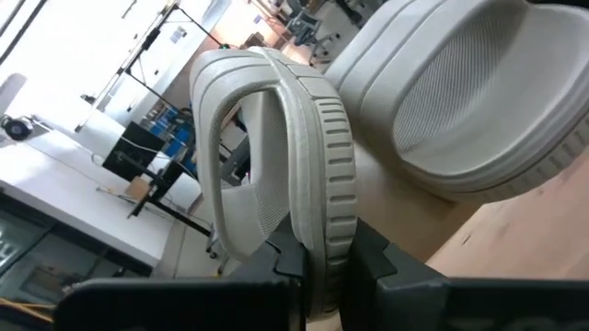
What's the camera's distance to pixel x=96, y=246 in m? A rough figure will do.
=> ~3.8 meters.
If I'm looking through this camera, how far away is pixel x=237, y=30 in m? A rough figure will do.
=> ~4.0 meters.
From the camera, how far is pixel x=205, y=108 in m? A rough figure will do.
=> ~0.1 meters.
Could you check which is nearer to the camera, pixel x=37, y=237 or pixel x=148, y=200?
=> Pixel x=148, y=200.
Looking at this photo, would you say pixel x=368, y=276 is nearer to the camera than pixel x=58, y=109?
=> Yep.
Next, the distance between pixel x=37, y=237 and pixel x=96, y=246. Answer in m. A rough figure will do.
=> ~0.6 meters.
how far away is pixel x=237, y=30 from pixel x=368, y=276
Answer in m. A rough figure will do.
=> ~4.4 meters.
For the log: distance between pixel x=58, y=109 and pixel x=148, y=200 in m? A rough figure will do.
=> ~2.5 meters.
